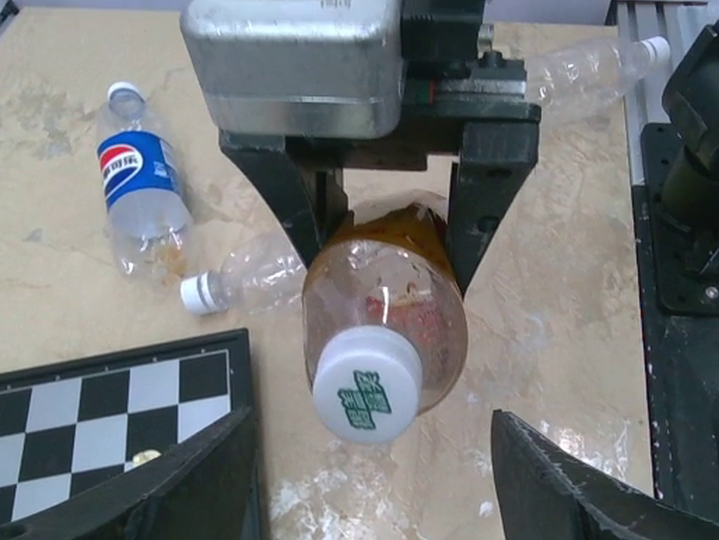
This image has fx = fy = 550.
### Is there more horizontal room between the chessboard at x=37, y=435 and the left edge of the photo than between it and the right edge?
no

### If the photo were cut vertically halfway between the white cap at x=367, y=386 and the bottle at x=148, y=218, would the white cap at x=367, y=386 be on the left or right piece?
right

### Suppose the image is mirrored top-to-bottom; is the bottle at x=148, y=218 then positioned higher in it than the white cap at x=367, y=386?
no

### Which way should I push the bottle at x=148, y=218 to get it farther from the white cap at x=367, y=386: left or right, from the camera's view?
left

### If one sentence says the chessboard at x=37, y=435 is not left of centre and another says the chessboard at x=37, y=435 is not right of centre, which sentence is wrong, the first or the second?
the first

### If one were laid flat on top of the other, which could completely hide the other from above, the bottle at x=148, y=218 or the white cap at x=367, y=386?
the bottle

